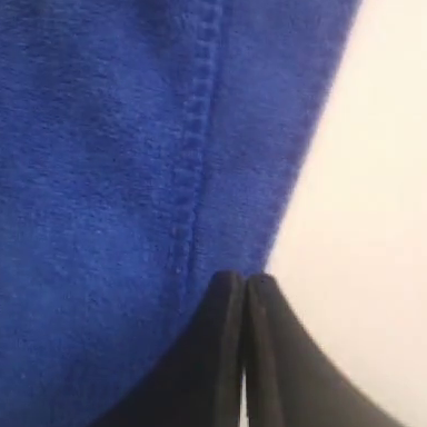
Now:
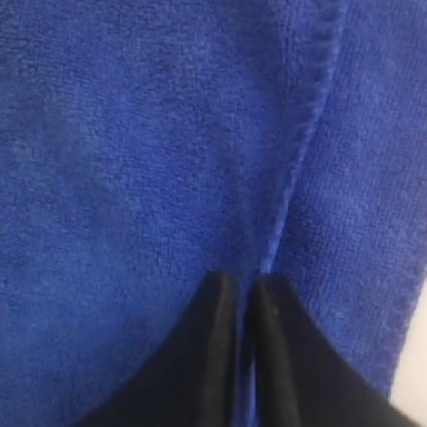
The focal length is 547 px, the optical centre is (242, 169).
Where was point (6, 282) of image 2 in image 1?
out of view
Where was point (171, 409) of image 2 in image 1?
on the gripper
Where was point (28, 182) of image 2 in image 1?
out of view
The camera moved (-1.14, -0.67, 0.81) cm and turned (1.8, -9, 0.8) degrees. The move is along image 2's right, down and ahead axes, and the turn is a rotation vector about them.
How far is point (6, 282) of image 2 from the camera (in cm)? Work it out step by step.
Same point in image 1: out of view, so can't triangulate
Depth: about 13.4 cm
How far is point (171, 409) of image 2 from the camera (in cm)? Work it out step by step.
Same point in image 1: it moves with the camera, so can't triangulate
Depth: about 6.8 cm
